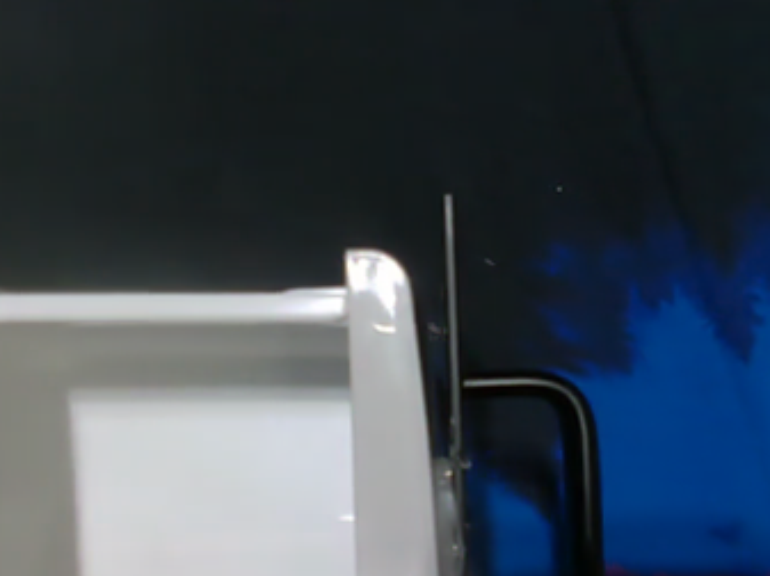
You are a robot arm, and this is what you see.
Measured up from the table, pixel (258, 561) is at 8.8 centimeters.
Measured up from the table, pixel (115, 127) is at 0.0 centimeters.
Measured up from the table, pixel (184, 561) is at 8.9 centimeters.
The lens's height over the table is 36.9 centimeters.
